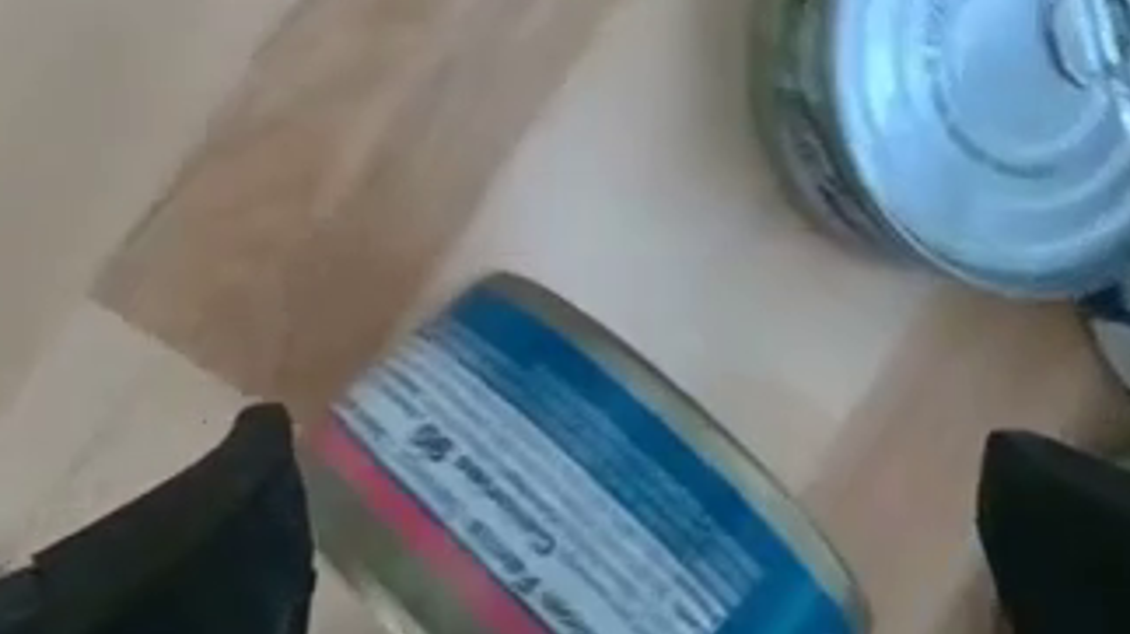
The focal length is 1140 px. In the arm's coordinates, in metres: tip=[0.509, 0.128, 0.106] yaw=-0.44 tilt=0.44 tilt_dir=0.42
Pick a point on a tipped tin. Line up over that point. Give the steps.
Tipped tin: at (596, 555)
Spot straight below the gripper: (577, 424)
Error right in the image ≈ 0.001 m
Error up in the image ≈ -0.015 m
Image right, in the arm's axes = (cos(yaw), sin(yaw)) = (cos(-0.44), sin(-0.44)) = (0.905, -0.426)
Image up, in the arm's axes = (-sin(yaw), cos(yaw)) = (0.426, 0.905)
Move = error right × image right + error up × image up = 0.001 × (0.905, -0.426) + (-0.015) × (0.426, 0.905) = (-0.005, -0.014) m
Goal = tip + move = (0.509, 0.128) + (-0.005, -0.014) = (0.504, 0.114) m
Length of the move = √((-0.005)² + (-0.014)²) = 0.015 m
Lined up to begin with (within 0.02 m)? 0.015 < 0.02, so yes
